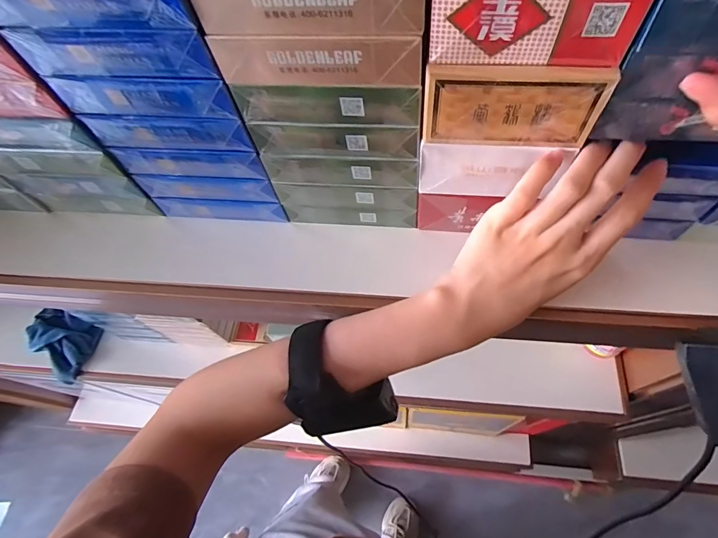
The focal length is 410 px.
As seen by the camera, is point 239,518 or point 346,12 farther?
point 239,518

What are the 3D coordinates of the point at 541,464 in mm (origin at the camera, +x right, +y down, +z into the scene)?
(567, 606, 1216)

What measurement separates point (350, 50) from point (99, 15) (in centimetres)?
11.4

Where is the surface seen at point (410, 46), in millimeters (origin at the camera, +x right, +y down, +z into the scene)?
(24, -101, 183)

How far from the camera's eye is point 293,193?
29.4 centimetres

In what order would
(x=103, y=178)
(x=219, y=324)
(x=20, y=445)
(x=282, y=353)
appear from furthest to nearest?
(x=20, y=445) → (x=219, y=324) → (x=103, y=178) → (x=282, y=353)

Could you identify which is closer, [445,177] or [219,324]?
[445,177]

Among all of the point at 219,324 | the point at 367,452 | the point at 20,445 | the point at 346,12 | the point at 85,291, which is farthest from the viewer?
the point at 20,445

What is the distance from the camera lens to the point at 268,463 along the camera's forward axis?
132.4 centimetres

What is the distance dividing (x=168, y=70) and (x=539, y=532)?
1398 millimetres

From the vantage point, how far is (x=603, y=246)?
22.2 centimetres

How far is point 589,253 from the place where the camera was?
0.224m

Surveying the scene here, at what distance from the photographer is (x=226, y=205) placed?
318 mm

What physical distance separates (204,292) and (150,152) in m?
0.104

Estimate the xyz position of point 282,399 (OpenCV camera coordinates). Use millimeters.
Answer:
(-47, 83, 262)

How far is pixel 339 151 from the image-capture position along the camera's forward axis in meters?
0.251

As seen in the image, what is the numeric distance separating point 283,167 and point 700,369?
28.9 centimetres

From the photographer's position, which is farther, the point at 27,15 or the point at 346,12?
the point at 27,15

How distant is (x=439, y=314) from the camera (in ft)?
0.801

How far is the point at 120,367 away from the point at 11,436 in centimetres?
95.6

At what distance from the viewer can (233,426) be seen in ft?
0.875

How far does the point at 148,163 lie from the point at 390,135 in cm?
16.7

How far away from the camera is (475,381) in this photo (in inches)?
45.64
